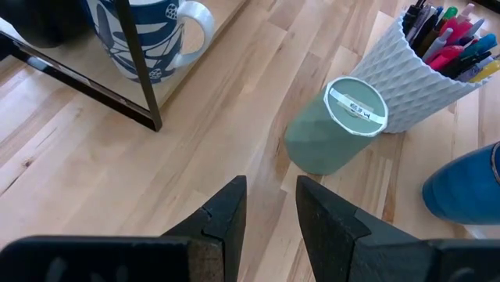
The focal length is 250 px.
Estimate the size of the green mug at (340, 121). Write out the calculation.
Physical span ≈ 12.0 cm
Endpoints: (297, 165), (374, 88)
Span in pixels = √((374 − 297)² + (165 − 88)²) = 109 px
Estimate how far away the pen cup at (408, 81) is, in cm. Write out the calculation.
Physical span ≈ 10.9 cm
Endpoints: (371, 49), (440, 108)
Span in pixels = √((440 − 371)² + (108 − 49)²) = 91 px
Distance from the camera = focal length × physical span ÷ span in pixels = 250 × 10.9 ÷ 91 = 29.9 cm
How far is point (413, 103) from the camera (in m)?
0.30
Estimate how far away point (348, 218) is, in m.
0.07
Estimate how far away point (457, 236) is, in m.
0.33
